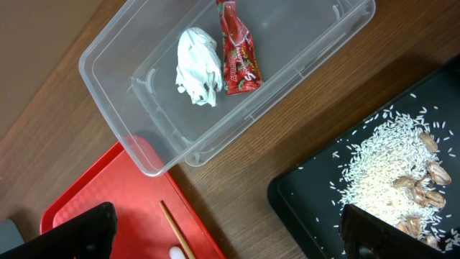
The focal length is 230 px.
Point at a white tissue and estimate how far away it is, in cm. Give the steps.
Location: (198, 65)
Opposite edges: (198, 103), (201, 29)
Apparent span = sqrt((201 - 198)^2 + (103 - 29)^2) = 74 px
Actual span ≈ 10.0 cm
Distance from the camera = focal length * actual span / apparent span = 230 * 10.0 / 74 = 31.1 cm
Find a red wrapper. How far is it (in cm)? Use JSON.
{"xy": [241, 72], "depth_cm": 30.2}
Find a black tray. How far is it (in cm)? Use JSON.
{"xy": [300, 193], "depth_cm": 30.6}
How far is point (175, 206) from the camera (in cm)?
35.9
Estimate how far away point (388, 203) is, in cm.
27.4
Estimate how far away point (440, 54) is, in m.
0.26
